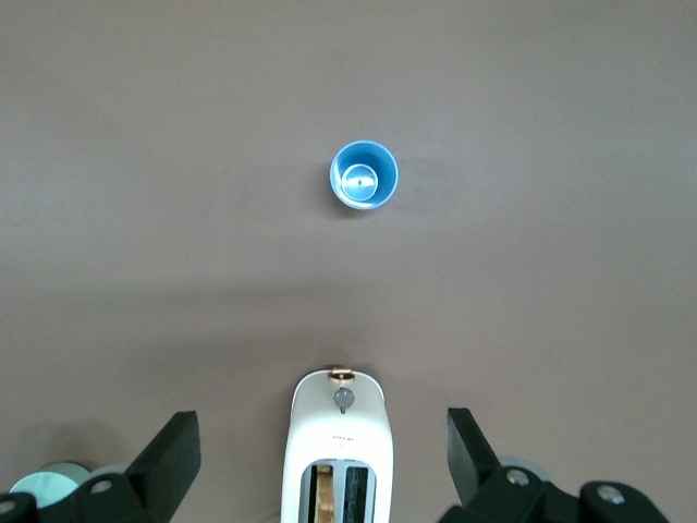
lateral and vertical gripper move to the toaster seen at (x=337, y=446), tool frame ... 0.1 in left, 8.1 in down
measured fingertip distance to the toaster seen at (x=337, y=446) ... 15.3 in
